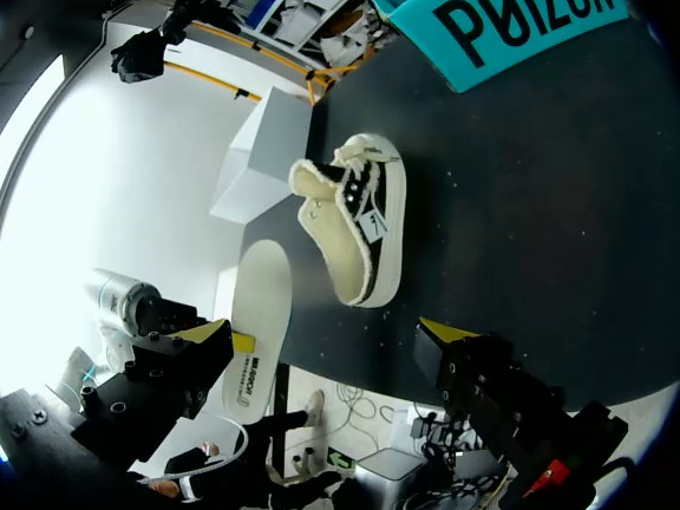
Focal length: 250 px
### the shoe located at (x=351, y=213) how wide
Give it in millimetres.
125

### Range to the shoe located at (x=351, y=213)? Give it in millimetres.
272

